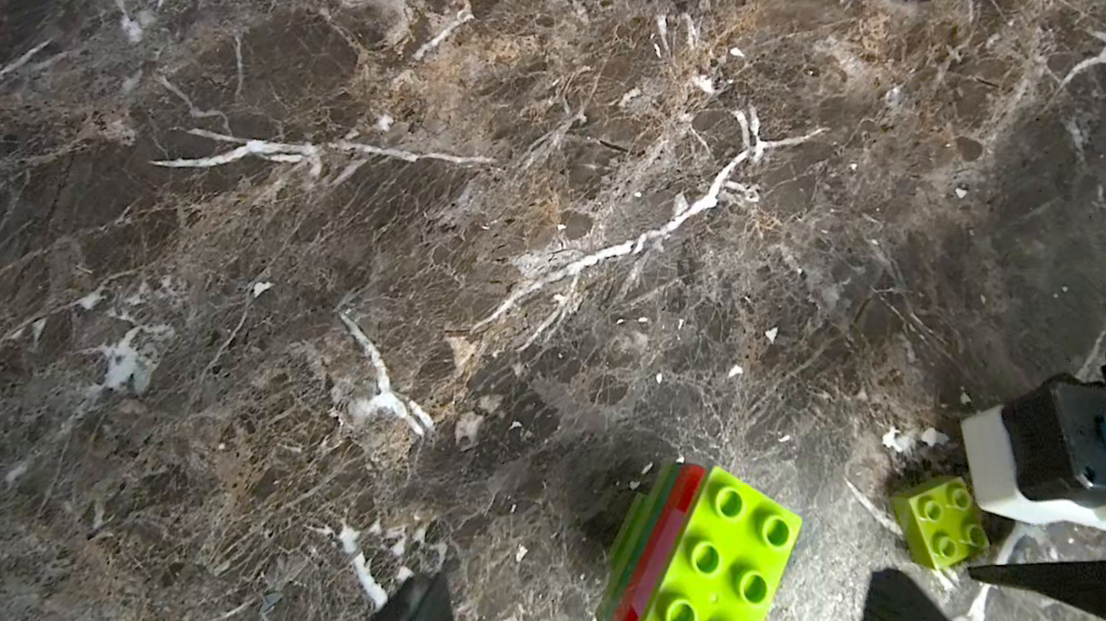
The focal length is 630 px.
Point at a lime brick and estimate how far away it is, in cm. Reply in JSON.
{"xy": [739, 536], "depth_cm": 19.0}
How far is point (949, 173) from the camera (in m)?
0.385
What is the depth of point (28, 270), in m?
0.298
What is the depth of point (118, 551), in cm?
27.1
